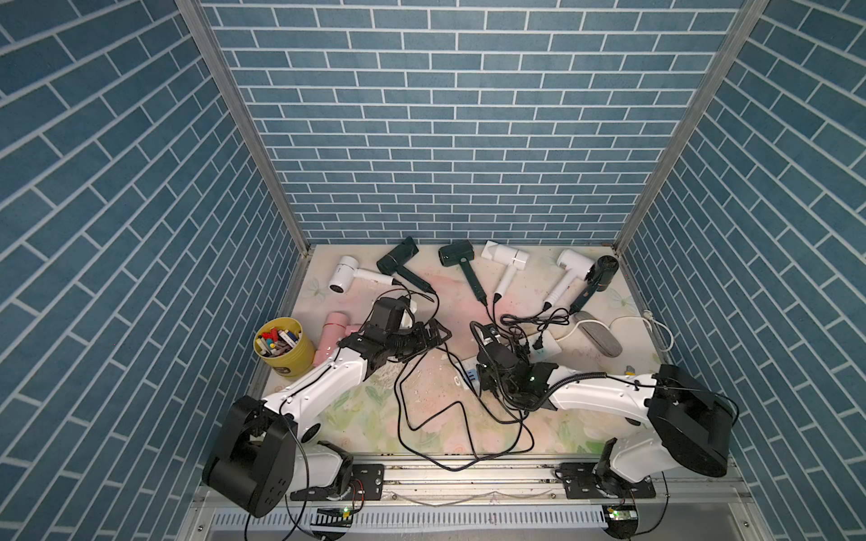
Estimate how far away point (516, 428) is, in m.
0.832
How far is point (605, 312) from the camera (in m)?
1.069
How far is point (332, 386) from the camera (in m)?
0.519
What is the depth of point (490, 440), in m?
0.813
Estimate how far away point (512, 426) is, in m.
0.828
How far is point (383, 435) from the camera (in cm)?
82.2
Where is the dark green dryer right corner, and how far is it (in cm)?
(599, 276), 106.8 cm
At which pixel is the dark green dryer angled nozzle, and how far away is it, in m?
(393, 262), 1.114 m
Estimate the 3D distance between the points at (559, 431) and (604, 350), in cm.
26.7
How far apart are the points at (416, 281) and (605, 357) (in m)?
0.614
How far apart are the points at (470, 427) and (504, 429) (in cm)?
8.5
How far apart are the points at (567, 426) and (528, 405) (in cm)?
29.8
